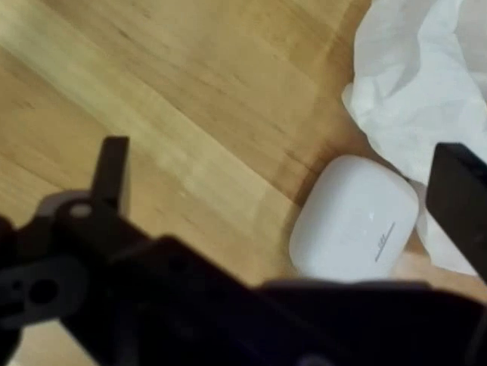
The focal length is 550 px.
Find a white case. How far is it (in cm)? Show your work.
Pixel: (351, 223)
Opposite edges: (305, 202), (402, 252)
Apparent span = sqrt((402 - 305)**2 + (252 - 202)**2) = 109 px
Real span ~ 4.8 cm
Distance = focal length * real span / apparent span = 550 * 4.8 / 109 = 24.2 cm
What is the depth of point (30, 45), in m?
0.245
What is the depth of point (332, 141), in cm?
27.7
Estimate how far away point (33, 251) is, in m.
0.111
